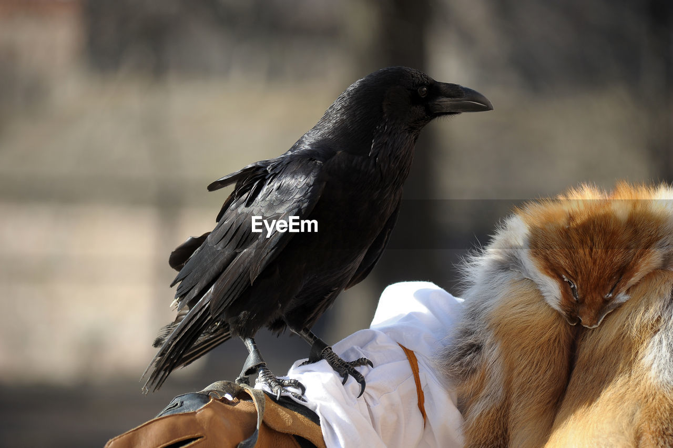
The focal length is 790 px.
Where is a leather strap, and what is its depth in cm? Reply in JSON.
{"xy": [416, 380], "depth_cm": 86.6}
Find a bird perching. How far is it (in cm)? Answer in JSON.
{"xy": [317, 193], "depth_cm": 97.9}
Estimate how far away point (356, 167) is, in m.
1.016
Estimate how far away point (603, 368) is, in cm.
78.4
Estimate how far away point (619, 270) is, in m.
0.775
